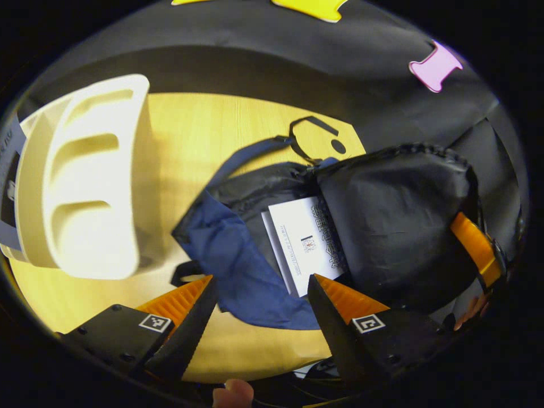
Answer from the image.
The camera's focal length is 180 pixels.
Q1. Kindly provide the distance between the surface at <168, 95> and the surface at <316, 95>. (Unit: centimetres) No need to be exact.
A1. 39cm

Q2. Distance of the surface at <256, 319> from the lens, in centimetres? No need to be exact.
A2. 23cm

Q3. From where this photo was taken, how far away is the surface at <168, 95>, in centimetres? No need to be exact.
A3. 32cm

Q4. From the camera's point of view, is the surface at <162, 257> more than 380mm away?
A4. No

